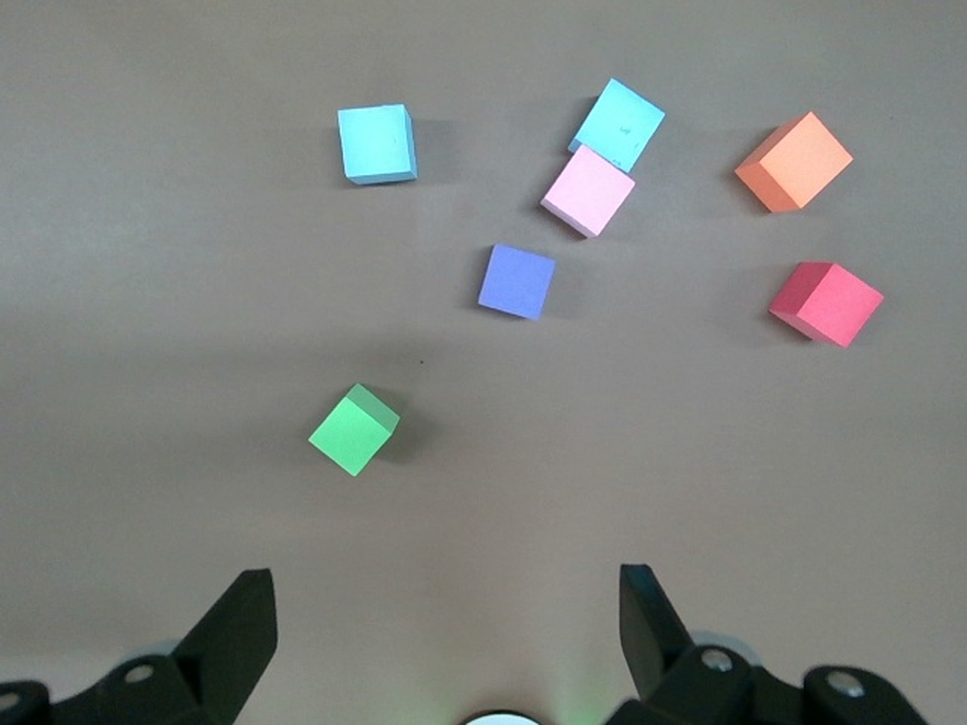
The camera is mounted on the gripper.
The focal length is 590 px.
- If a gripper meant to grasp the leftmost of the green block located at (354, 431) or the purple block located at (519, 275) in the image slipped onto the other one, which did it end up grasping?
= the purple block
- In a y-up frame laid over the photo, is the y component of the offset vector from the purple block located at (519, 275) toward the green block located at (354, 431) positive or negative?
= negative
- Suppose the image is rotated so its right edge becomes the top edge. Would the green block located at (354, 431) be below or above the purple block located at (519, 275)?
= below
